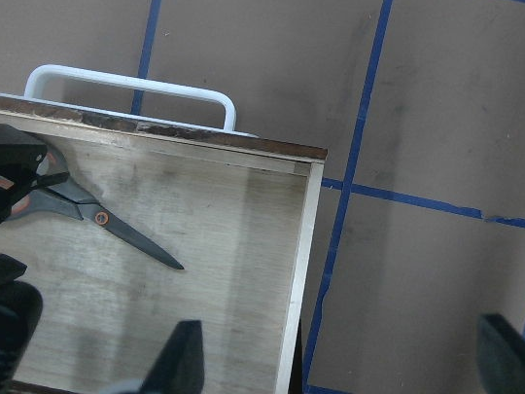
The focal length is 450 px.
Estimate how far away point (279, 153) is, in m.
0.328
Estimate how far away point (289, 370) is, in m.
0.349
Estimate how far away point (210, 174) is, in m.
0.392
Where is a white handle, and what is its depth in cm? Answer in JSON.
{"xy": [43, 73], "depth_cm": 35.3}
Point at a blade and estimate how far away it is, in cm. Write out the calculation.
Pixel: (94, 213)
Opposite edges: (81, 204), (180, 264)
Size in pixels = √((180 - 81)² + (264 - 204)²) = 116 px
Real size ≈ 9.6 cm
Distance = focal length · real size / size in pixels = 450 · 9.6 / 116 = 37.2 cm
